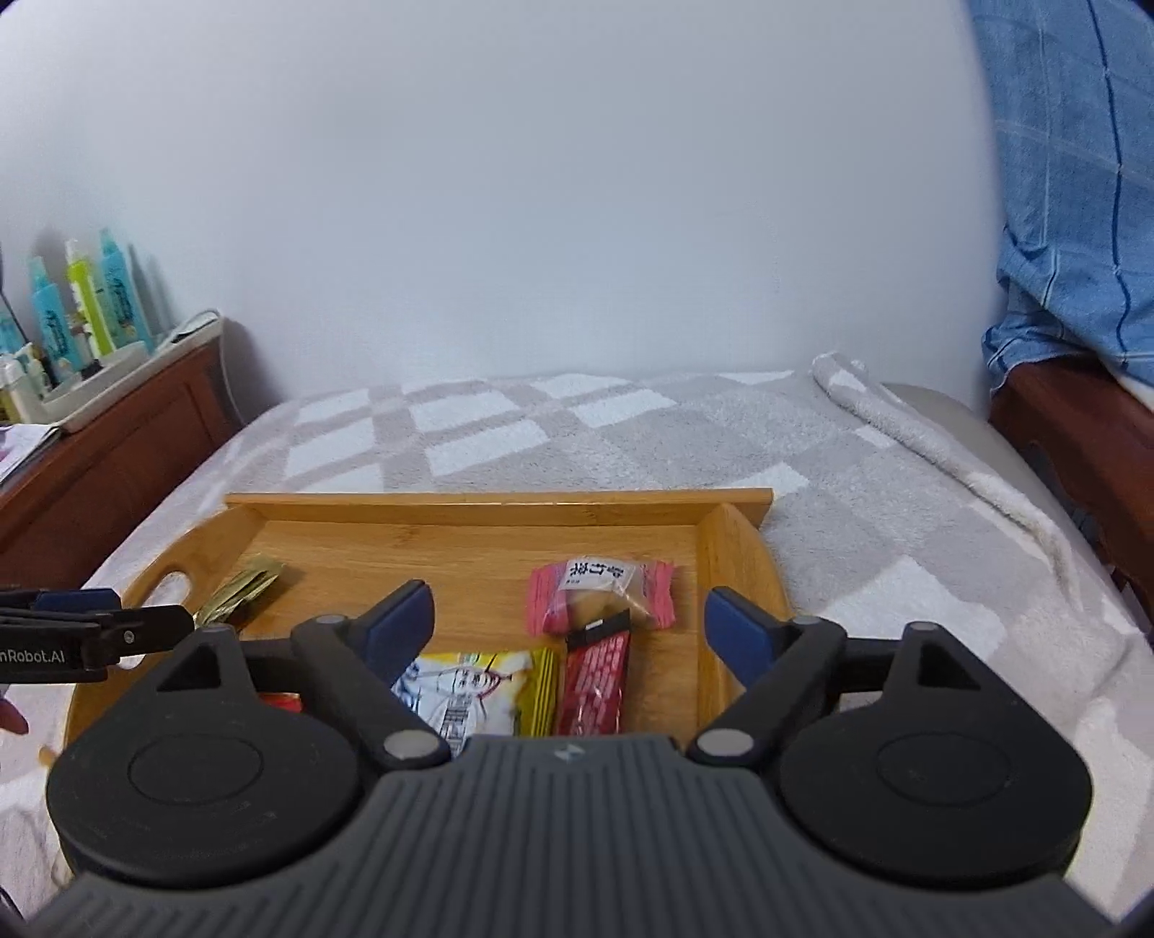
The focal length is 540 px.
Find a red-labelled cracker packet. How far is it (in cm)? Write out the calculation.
Location: (570, 594)
Opposite edges: (527, 596), (671, 592)
Apparent span = sqrt((671 - 527)^2 + (596 - 592)^2) = 144 px
Actual span: about 6.6 cm
Depth = focal length * actual span / apparent span = 540 * 6.6 / 144 = 24.8 cm
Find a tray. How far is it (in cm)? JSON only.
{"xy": [346, 548], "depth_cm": 31.1}
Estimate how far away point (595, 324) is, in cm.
56.1
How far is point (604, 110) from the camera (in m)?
0.435
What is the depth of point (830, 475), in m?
0.338
